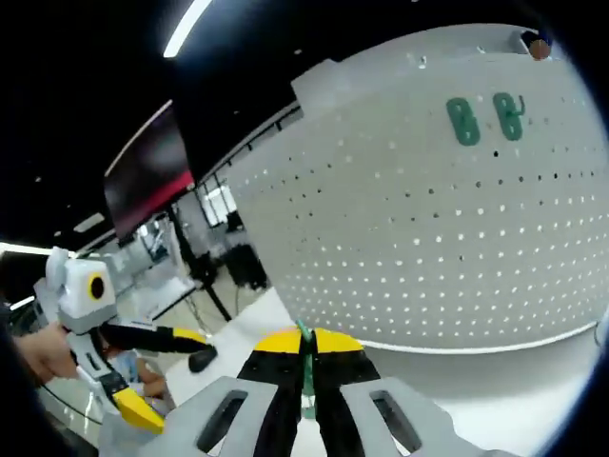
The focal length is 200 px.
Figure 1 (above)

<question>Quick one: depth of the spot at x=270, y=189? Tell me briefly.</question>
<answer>It's roughly 292 mm from the lens.</answer>
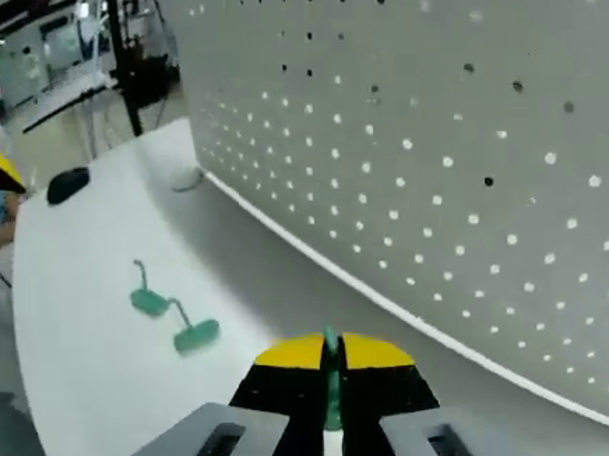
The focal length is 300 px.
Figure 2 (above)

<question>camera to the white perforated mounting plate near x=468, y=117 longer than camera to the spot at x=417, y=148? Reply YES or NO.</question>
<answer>NO.</answer>
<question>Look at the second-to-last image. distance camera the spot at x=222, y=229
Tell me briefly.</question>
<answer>Depth: 4935 mm.</answer>
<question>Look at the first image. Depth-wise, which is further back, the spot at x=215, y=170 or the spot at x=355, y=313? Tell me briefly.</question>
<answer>The spot at x=215, y=170.</answer>
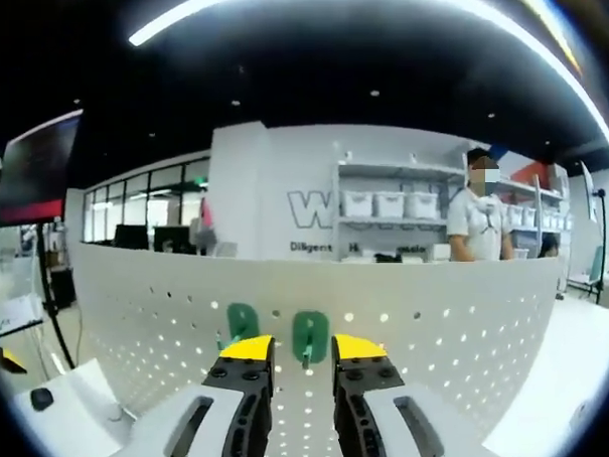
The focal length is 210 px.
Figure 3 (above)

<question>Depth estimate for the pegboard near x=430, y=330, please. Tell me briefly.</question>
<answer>Maybe 129 mm.</answer>
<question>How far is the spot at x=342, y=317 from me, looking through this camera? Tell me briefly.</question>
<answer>Roughly 138 mm from the viewpoint.</answer>
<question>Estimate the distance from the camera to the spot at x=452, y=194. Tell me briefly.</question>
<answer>2404 mm, roughly.</answer>
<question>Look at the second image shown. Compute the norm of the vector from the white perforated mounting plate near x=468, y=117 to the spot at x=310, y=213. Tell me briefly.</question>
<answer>About 166 mm apart.</answer>
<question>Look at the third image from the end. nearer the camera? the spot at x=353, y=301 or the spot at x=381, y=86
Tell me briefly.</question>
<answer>The spot at x=381, y=86 is closest.</answer>
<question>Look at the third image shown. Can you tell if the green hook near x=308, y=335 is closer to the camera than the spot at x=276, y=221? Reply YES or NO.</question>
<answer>YES.</answer>
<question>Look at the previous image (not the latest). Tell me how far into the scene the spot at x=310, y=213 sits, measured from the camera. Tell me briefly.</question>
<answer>About 263 mm.</answer>
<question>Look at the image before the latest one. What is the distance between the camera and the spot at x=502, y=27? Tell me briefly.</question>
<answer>Its depth is about 81 mm.</answer>
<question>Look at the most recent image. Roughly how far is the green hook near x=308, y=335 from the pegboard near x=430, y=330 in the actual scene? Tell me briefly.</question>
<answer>Just about 94 mm.</answer>
